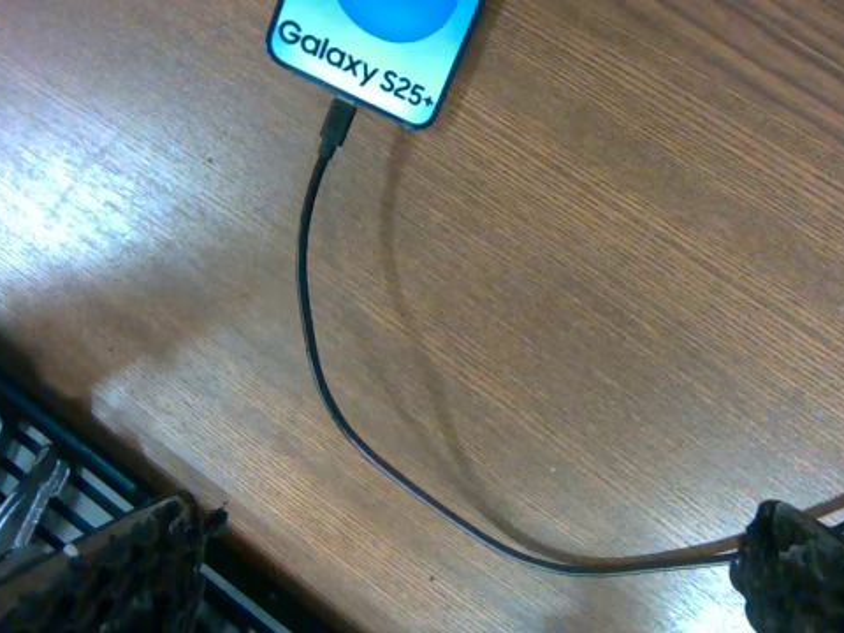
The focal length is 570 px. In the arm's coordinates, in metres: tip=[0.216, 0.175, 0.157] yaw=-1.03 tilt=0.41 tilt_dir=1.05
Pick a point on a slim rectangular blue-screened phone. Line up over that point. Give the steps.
Slim rectangular blue-screened phone: at (377, 50)
Spot straight below the gripper: (559, 368)
Gap right in the image ≈ -0.075 m
Gap up in the image ≈ 0.135 m
Image right, in the arm's axes = (cos(yaw), sin(yaw)) = (cos(-1.03), sin(-1.03)) = (0.515, -0.857)
Image up, in the arm's axes = (-sin(yaw), cos(yaw)) = (0.857, 0.515)
Move = gap right × image right + gap up × image up = -0.075 × (0.515, -0.857) + 0.135 × (0.857, 0.515) = (0.077, 0.134) m
Target = tip + move = (0.216, 0.175) + (0.077, 0.134) = (0.293, 0.309) m
Distance to move = √(0.077² + 0.134²) = 0.155 m
Lined up already (within 0.02 m)? 0.155 ≥ 0.02, so no
